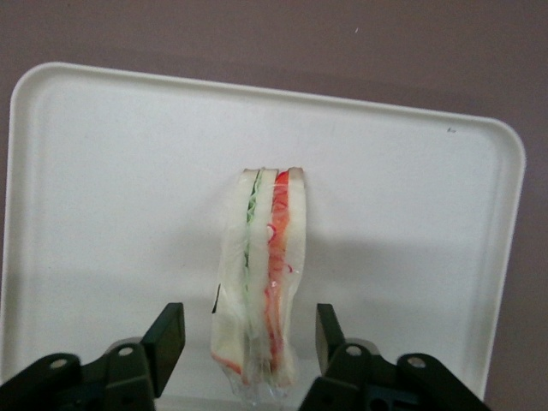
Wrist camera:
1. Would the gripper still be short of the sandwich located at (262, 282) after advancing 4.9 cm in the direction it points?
No.
